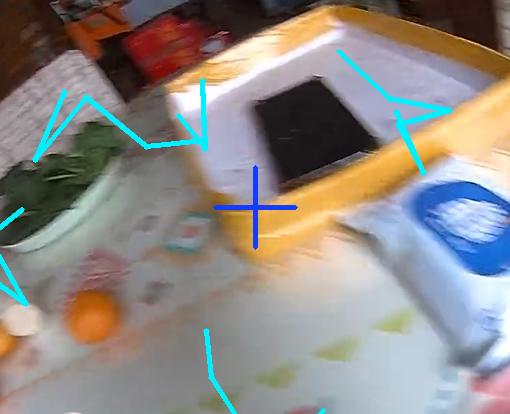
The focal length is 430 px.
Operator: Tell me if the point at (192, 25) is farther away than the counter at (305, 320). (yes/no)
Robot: yes
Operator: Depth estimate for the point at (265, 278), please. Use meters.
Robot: 0.251 m
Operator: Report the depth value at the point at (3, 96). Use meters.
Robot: 3.378 m
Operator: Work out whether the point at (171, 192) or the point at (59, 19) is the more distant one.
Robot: the point at (59, 19)
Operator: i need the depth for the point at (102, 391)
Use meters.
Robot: 0.229 m
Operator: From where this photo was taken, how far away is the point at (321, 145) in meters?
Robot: 0.310 m
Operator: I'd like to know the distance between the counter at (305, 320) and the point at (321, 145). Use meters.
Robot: 0.141 m
